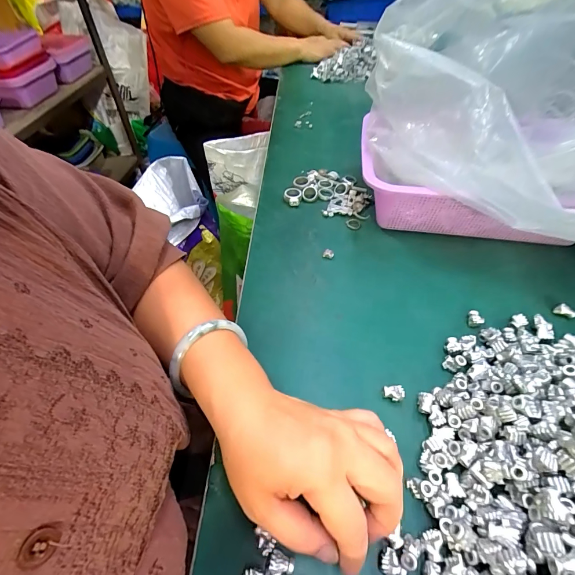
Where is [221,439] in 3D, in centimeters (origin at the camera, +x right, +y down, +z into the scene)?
(-4.2, 9.6, 20.7)

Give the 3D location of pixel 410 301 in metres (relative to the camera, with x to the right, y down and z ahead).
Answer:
(0.134, 0.016, 0.356)

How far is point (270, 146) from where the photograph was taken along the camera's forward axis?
1.931 feet

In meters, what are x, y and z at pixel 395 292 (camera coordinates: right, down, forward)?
(0.120, 0.005, 0.361)

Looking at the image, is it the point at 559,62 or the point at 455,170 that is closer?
the point at 455,170

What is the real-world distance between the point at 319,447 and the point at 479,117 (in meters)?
0.331

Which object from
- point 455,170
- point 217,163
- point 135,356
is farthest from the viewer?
point 217,163

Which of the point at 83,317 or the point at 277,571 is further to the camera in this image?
the point at 277,571

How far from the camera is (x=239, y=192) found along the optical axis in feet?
2.229

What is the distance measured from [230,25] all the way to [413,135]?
0.642m

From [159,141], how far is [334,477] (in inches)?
51.51

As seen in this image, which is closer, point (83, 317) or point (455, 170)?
point (83, 317)

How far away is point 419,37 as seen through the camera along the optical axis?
1.205ft

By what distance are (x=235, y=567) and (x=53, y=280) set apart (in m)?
0.208

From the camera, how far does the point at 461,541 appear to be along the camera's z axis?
20.3cm

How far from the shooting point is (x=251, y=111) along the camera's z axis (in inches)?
43.51

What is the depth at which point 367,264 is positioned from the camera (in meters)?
0.387

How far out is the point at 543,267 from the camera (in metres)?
0.386

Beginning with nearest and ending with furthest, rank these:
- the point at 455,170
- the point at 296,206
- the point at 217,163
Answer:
the point at 455,170
the point at 296,206
the point at 217,163

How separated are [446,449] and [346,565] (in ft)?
0.362

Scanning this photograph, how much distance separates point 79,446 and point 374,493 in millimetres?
155

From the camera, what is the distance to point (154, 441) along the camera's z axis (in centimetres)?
18.0

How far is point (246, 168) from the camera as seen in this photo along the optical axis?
28.24 inches
